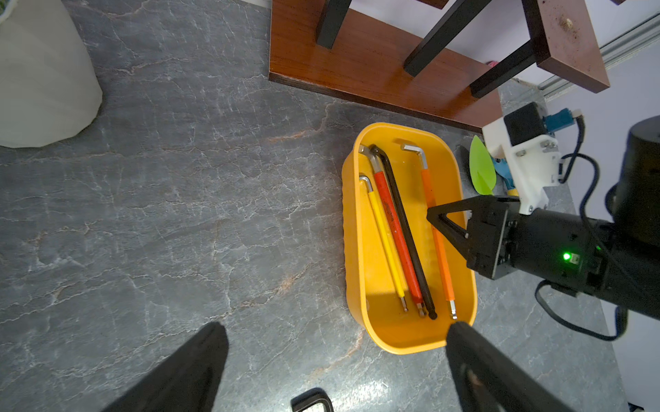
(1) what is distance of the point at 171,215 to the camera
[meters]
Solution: Depth: 0.24 meters.
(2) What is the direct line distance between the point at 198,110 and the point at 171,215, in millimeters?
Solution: The distance is about 118 millimeters.
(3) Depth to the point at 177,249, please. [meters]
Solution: Roughly 0.24 meters from the viewpoint.
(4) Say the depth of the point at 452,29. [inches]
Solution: It's roughly 13 inches from the lens.
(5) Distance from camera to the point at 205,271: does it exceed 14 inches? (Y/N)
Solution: N
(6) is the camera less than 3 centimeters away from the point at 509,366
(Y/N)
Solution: N
